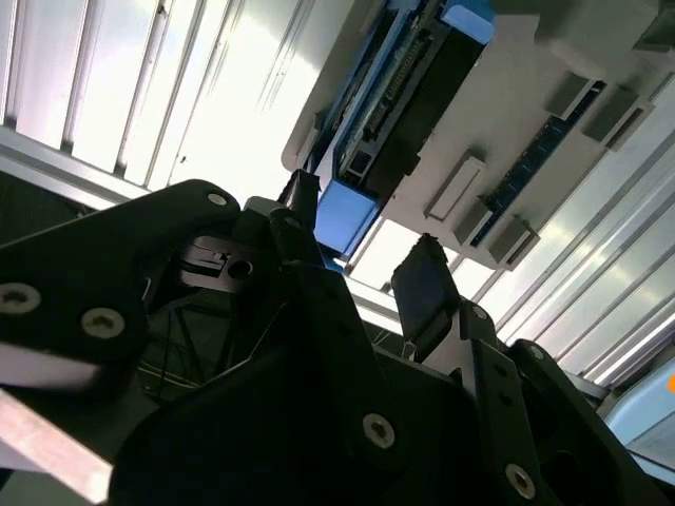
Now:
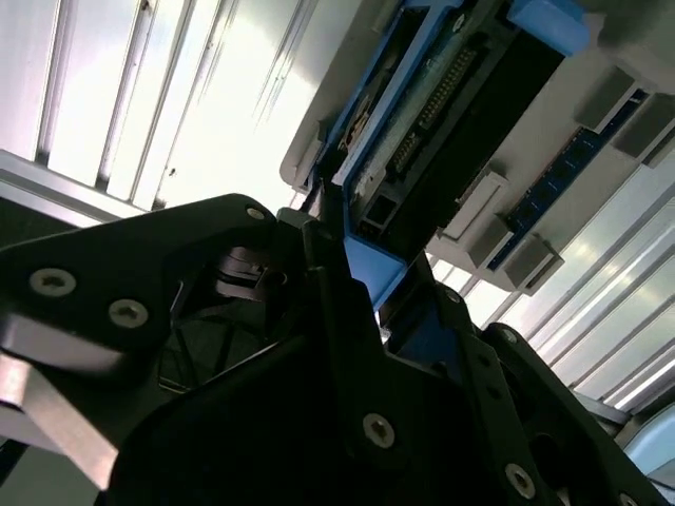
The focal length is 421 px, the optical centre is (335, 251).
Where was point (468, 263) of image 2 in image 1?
[454, 241]
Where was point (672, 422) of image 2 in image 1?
[646, 392]
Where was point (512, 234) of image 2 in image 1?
[491, 213]
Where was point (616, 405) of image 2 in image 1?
[595, 380]
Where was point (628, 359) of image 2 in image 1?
[605, 335]
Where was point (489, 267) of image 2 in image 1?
[472, 244]
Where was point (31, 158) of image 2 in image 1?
[56, 147]
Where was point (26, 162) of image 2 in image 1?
[53, 150]
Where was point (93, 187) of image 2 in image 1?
[112, 173]
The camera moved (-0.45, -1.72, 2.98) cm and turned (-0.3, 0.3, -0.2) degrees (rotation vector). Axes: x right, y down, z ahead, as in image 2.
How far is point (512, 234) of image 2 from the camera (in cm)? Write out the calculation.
In image 1: (491, 213)
Lens distortion: small
Corrected for the turn = (491, 213) rotated by (0.3, -0.3, 0.2) degrees = (489, 211)
Shift in x = 489 - 512 = -23 px
Pixels from centre = 489 - 335 = 154 px
Depth = (focal length * move right - pixels from centre * move ahead) / shift = (421 * (-0.45) - 154 * 2.98) / (-23) = (-189.45 - 458.92) / (-23) = -648.37 / (-23) = 28.2 cm
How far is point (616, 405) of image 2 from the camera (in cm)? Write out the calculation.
In image 1: (595, 380)
Lens distortion: small
Corrected for the turn = (595, 380) rotated by (0.3, -0.3, 0.2) degrees = (591, 378)
Shift in y = 378 - 405 = -27 px
Pixels from centre = 378 - 251 = 127 px
Depth = (focal length * move down - pixels from centre * move ahead) / shift = (421 * (-1.72) - 127 * 2.98) / (-27) = (-724.12 - 378.46) / (-27) = -1102.58 / (-27) = 40.8 cm
